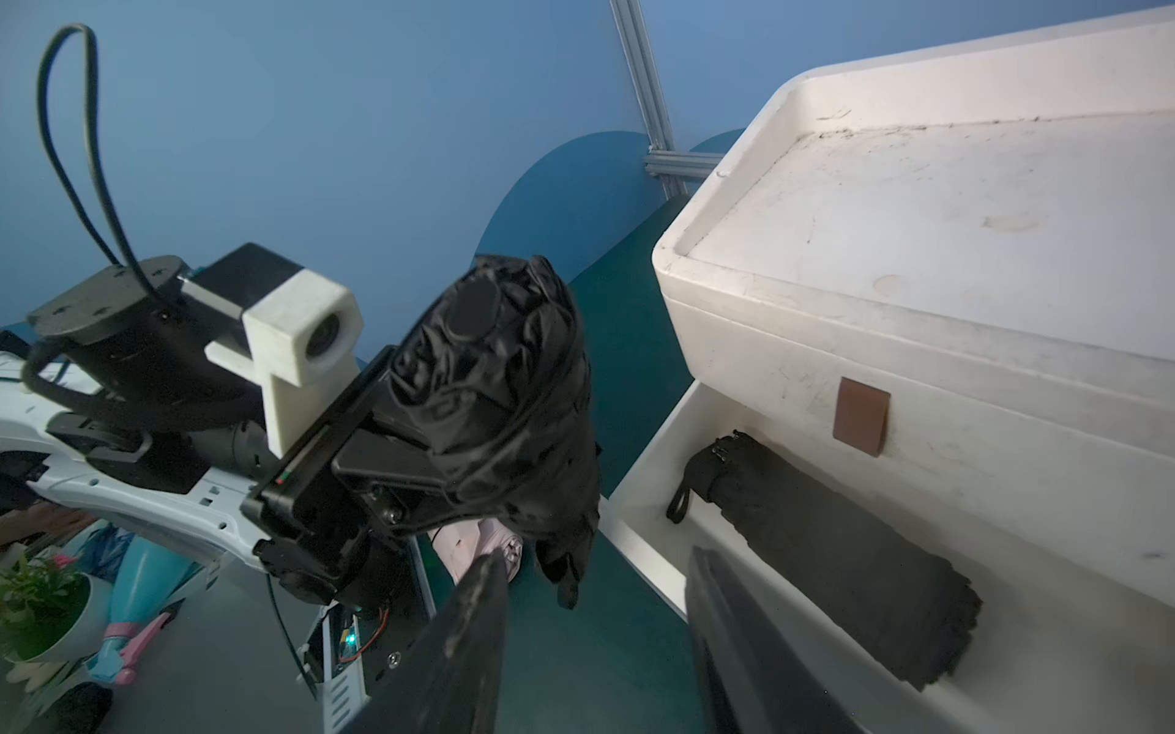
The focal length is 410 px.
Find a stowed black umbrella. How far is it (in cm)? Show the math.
Position in the image: (826, 540)
Endpoints: (802, 592), (861, 508)
Apparent size = √((861 − 802)² + (592 − 508)²) = 103 px
Actual size ≈ 5.6 cm
Distance = focal length × actual size ÷ apparent size = 410 × 5.6 ÷ 103 = 22.3 cm
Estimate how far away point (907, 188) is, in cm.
22.8
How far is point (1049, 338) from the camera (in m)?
0.14
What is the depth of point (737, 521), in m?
0.27
